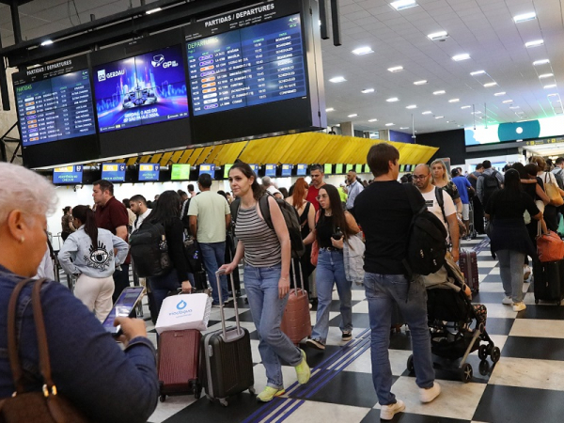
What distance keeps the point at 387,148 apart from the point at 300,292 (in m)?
1.90

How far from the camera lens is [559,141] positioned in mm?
24960

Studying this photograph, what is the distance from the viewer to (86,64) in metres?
5.23

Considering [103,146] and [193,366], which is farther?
[103,146]

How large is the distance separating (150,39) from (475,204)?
31.3ft

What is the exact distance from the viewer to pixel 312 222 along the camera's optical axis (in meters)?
5.21

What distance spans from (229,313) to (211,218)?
1249 millimetres

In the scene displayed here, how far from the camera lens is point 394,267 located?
3102mm

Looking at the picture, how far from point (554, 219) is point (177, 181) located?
10.9m

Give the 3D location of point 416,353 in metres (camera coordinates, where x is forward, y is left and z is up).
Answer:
(3.34, -0.89, -0.93)

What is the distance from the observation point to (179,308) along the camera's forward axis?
13.2ft

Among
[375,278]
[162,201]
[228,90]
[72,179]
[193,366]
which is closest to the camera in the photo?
[375,278]

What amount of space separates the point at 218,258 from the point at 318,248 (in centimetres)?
237

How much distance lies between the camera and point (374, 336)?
322 cm

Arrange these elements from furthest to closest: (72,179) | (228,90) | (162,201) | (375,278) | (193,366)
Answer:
(72,179), (162,201), (228,90), (193,366), (375,278)

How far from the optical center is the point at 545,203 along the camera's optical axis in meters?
6.43

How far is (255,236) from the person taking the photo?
11.8 ft

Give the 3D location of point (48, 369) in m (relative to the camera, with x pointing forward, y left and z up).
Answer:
(1.02, 0.46, -0.31)

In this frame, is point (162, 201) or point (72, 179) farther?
point (72, 179)

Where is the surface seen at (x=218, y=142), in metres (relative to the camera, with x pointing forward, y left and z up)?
(4.68, 0.58, 0.63)

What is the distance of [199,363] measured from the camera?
388 centimetres

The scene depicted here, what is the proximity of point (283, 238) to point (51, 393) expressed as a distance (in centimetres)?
258

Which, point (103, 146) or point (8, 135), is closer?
point (103, 146)
